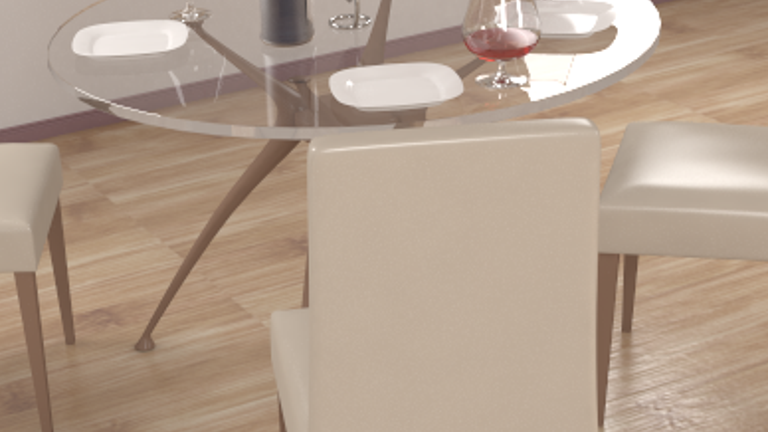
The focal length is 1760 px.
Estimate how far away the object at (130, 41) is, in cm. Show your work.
Edge pixels: (71, 43), (188, 34)
True size ~ 23.0 cm
Size in pixels = sqrt((188 - 71)**2 + (43 - 34)**2) = 117 px
Distance = focal length * true size / size in pixels = 1760 * 23.0 / 117 = 346.0 cm
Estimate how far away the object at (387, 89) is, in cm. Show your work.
Edge pixels: (330, 91), (462, 83)
True size ~ 23.3 cm
Size in pixels = sqrt((462 - 330)**2 + (91 - 83)**2) = 132 px
Distance = focal length * true size / size in pixels = 1760 * 23.3 / 132 = 310.7 cm
